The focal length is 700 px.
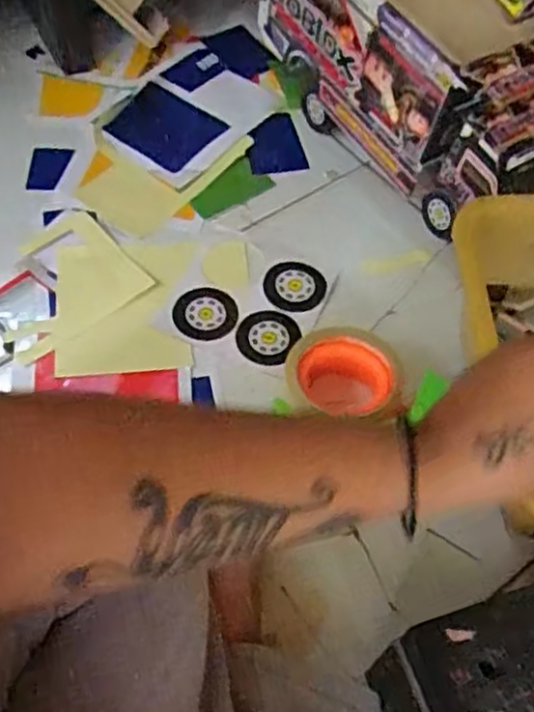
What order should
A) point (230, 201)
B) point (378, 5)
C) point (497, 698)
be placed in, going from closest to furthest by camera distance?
1. point (497, 698)
2. point (378, 5)
3. point (230, 201)

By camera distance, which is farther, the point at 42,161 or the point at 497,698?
the point at 42,161

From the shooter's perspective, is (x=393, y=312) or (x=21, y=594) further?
(x=393, y=312)

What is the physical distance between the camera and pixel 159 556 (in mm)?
263

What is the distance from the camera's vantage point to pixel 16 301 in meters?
0.633

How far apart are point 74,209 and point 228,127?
0.185m

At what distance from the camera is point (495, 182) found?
590 millimetres

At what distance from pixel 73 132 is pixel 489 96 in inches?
16.25

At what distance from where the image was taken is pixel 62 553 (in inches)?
9.82

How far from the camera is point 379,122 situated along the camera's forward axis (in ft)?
2.189

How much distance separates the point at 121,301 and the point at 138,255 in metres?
0.055

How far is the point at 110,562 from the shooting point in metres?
0.254

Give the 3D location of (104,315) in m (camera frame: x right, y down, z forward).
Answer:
(-0.145, -0.034, 0.633)

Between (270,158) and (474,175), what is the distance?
21.9 centimetres

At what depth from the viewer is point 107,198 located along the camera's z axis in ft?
2.339

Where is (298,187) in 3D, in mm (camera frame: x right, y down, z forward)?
(33, -169, 737)

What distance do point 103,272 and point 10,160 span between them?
0.557ft

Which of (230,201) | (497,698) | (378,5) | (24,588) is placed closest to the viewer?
(24,588)

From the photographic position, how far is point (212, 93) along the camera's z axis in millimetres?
805

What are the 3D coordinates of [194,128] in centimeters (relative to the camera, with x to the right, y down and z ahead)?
(-7.5, -23.3, 75.8)

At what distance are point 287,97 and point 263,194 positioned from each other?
14.0 cm

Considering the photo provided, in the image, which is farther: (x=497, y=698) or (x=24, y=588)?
(x=497, y=698)

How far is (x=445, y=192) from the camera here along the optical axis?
0.658 meters
